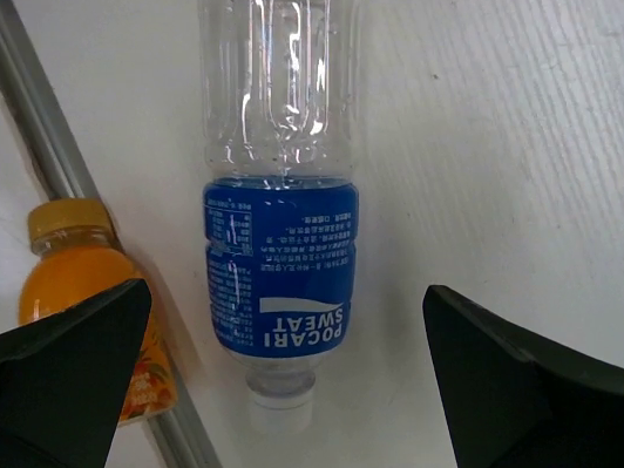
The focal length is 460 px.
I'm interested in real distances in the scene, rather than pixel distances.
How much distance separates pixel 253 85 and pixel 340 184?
0.074 meters

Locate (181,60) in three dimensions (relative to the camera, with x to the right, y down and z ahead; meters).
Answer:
(-0.066, -0.087, 0.231)

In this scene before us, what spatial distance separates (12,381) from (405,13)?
0.197m

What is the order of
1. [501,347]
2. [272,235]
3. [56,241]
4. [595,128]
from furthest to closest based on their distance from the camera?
[56,241] → [595,128] → [272,235] → [501,347]

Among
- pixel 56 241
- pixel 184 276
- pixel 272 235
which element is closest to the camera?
pixel 272 235

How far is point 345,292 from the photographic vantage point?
0.636ft

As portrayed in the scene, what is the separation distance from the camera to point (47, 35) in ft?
0.809

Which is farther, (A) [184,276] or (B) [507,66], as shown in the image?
(A) [184,276]

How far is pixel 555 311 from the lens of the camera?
8.28 inches

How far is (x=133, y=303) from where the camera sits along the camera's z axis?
0.137m

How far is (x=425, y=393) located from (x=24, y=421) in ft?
0.631

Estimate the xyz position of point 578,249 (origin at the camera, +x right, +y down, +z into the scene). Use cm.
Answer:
(11.8, 0.7, 20.3)

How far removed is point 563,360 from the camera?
0.086m

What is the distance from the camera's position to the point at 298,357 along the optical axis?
186mm

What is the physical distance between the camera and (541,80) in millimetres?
195

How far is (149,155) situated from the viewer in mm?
245

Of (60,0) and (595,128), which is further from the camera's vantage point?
(60,0)

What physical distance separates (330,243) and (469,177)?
76mm

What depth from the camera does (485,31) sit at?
0.644 ft

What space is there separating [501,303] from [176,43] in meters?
0.203

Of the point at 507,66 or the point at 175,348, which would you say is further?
the point at 175,348

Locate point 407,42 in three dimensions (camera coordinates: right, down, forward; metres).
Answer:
(0.042, -0.084, 0.205)

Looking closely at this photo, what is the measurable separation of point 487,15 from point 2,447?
21.6 centimetres
